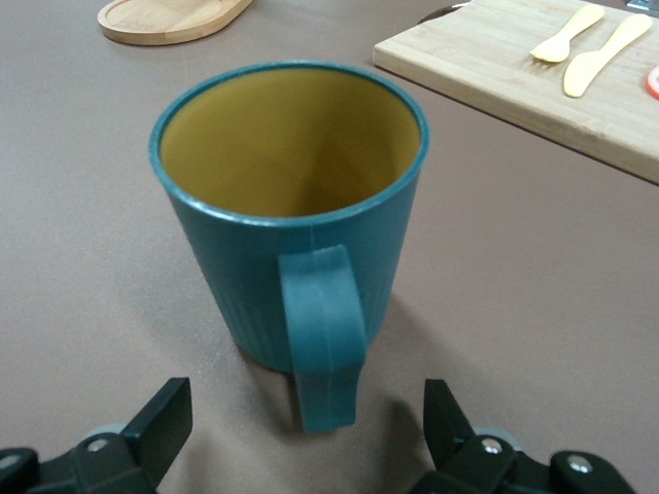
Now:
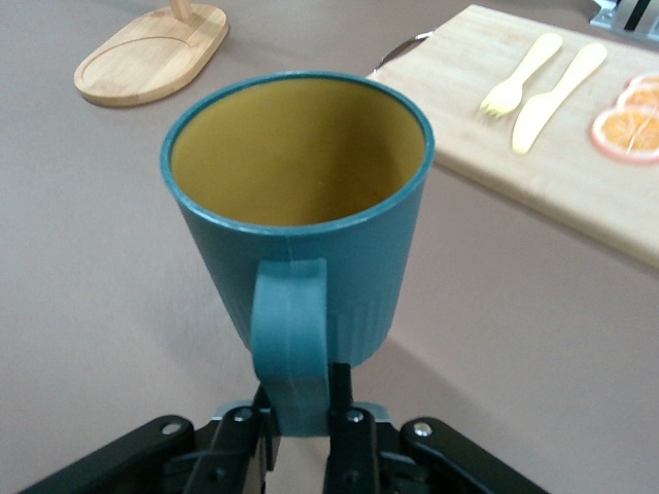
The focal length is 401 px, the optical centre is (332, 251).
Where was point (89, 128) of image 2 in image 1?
[110, 61]
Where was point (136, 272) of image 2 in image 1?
[157, 184]
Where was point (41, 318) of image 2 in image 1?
[46, 221]
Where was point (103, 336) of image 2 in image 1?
[116, 240]
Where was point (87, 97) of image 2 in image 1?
[109, 33]
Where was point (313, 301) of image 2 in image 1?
moved
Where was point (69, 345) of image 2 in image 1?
[77, 247]
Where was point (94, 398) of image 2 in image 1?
[102, 300]
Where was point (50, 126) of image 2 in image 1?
[69, 56]
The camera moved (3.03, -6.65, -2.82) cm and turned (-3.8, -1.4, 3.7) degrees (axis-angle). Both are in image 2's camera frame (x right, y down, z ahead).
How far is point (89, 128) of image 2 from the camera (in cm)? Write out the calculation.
In image 1: (110, 61)
Lens distortion: small
Corrected for the turn = (110, 61) rotated by (3.8, 1.4, -3.7) degrees = (103, 45)
Shift in y = 45 − 128 = -83 px
Pixels from centre = 45 − 251 = -206 px
Depth = (focal length × move down − pixels from centre × move ahead) ÷ shift = (401 × (-6.65) − (-206) × (-2.82)) ÷ (-83) = (-2666.65 − 580.92) ÷ (-83) = -3247.57 ÷ (-83) = 39.1 cm
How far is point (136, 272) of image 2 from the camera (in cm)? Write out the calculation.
In image 1: (157, 184)
Lens distortion: small
Corrected for the turn = (157, 184) rotated by (3.8, 1.4, -3.7) degrees = (162, 168)
Shift in y = 168 − 272 = -104 px
Pixels from centre = 168 − 251 = -83 px
Depth = (focal length × move down − pixels from centre × move ahead) ÷ shift = (401 × (-6.65) − (-83) × (-2.82)) ÷ (-104) = (-2666.65 − 234.06) ÷ (-104) = -2900.71 ÷ (-104) = 27.9 cm
